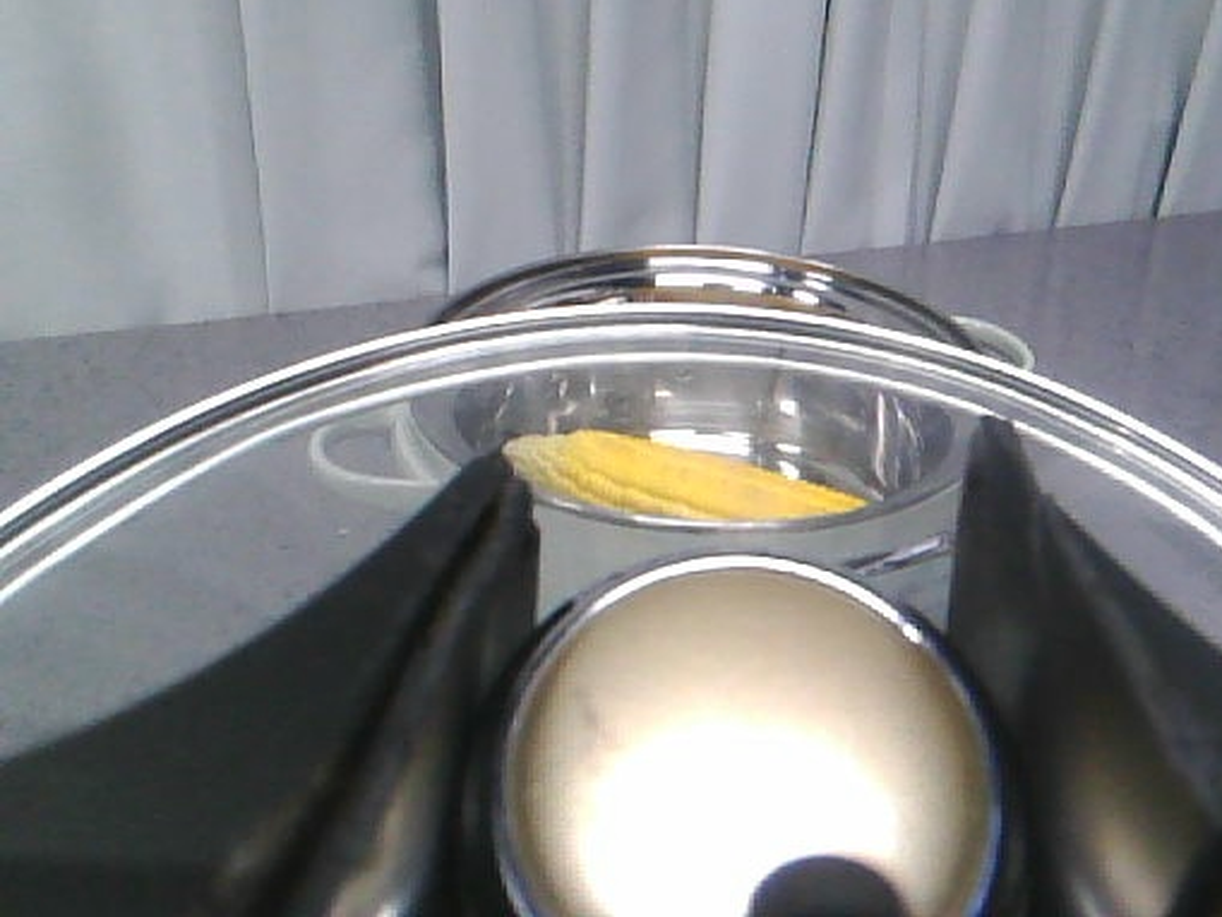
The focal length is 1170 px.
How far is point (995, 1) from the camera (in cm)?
93.0
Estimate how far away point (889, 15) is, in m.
0.90
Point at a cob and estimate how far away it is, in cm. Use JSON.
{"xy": [685, 476], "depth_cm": 49.5}
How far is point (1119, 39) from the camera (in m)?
1.00
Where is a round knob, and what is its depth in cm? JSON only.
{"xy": [747, 750], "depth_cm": 9.3}
